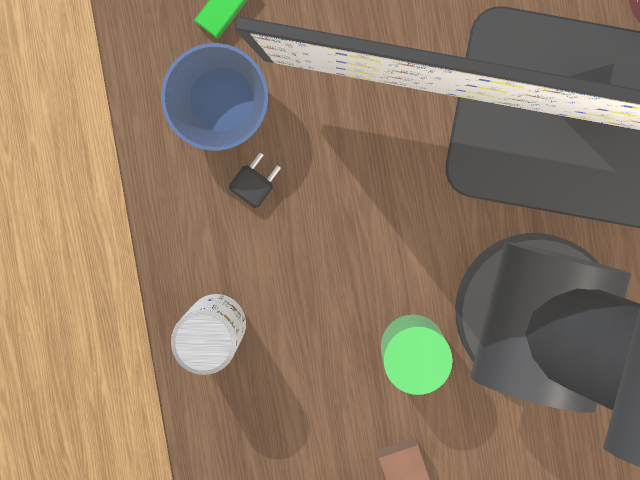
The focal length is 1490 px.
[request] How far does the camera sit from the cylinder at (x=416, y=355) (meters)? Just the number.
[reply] 1.24
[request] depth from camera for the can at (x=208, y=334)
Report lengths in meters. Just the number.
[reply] 1.20
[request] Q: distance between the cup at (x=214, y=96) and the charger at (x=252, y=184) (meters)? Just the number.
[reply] 0.09
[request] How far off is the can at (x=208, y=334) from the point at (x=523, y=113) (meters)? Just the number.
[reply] 0.35
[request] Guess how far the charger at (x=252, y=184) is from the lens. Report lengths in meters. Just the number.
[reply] 1.30
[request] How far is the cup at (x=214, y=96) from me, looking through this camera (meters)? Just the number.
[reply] 1.32
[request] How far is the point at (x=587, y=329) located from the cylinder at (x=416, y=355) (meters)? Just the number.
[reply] 0.19
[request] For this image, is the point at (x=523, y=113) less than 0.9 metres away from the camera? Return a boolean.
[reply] false
